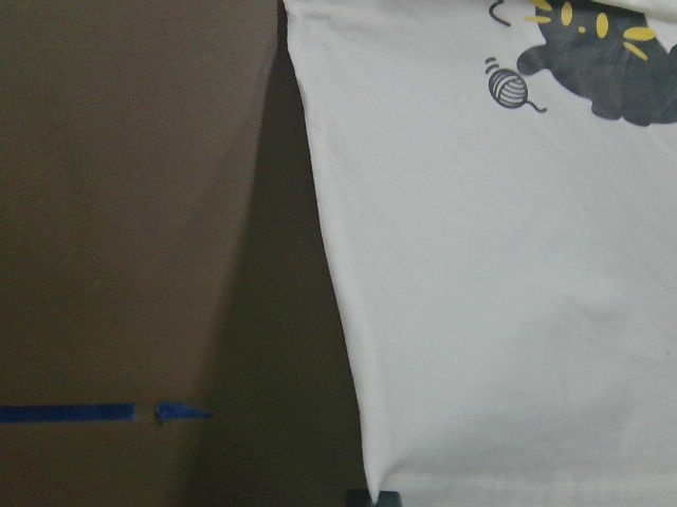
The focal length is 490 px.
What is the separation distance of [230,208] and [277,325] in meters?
0.08

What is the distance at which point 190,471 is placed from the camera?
287 millimetres

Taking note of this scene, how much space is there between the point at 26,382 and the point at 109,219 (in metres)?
0.10

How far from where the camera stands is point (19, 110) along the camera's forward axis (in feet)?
0.93

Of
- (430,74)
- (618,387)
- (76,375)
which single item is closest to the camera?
(76,375)

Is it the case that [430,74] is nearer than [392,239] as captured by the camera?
No

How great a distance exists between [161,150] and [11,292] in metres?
0.12

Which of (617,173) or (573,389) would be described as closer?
(573,389)

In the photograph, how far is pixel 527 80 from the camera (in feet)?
1.16

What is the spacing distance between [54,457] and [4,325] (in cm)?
7.9

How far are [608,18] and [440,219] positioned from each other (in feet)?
0.70

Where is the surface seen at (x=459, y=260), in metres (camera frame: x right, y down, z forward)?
(0.076, 0.003, 0.311)

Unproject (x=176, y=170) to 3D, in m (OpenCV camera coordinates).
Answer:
(-0.100, -0.053, 0.301)

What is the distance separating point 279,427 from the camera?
30.1cm

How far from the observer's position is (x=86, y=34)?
29.5 centimetres

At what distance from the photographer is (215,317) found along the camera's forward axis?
0.984ft

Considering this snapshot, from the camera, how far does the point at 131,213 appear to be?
294 mm

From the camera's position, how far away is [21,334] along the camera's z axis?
0.28 m

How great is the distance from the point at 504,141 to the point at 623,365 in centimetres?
16.6

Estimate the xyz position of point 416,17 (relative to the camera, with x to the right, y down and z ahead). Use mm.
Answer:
(53, -164, 337)

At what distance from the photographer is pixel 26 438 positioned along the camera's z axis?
27.1 cm

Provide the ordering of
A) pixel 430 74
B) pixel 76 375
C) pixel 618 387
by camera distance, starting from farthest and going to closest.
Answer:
pixel 430 74
pixel 618 387
pixel 76 375
